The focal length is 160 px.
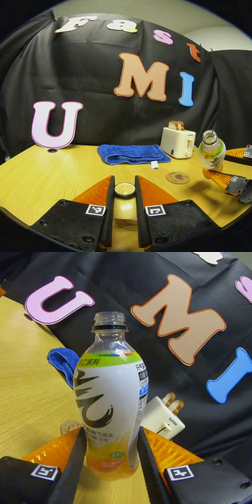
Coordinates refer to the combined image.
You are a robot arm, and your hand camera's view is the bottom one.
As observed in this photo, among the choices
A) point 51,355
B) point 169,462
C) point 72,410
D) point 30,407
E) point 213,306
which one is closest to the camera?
point 169,462

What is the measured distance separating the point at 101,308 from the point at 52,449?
2.179 feet

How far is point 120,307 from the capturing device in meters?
0.62

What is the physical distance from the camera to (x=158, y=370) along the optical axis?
0.69 meters

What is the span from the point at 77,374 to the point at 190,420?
27.34 inches

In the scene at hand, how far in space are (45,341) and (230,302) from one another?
3.121 feet

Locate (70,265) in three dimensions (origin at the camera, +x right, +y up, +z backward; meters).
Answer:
(-0.265, 0.634, -0.526)

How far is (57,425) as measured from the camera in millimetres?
269

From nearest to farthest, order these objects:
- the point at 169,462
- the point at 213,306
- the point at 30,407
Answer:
the point at 169,462
the point at 30,407
the point at 213,306

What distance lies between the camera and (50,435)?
0.23 metres

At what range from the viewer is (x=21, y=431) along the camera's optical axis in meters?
0.18

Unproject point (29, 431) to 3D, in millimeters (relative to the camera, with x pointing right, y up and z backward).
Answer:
(-153, -104, -200)

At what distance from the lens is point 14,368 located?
282 millimetres

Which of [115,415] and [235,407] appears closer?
[115,415]

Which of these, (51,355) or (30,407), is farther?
(51,355)

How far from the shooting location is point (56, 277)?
544 mm

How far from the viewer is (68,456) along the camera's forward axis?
94 millimetres

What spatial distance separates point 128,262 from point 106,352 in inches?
28.98

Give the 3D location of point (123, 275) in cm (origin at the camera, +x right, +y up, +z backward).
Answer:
(-0.2, 53.6, -56.2)

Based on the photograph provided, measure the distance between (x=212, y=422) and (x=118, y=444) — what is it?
0.70 meters

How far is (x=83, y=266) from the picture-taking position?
0.54 m

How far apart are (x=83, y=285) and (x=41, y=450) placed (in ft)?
2.47
